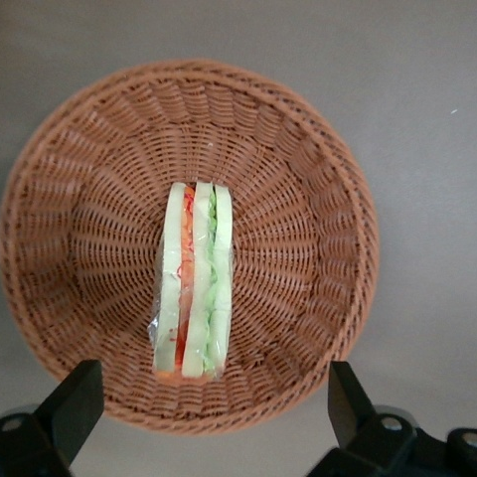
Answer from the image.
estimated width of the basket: 29 centimetres
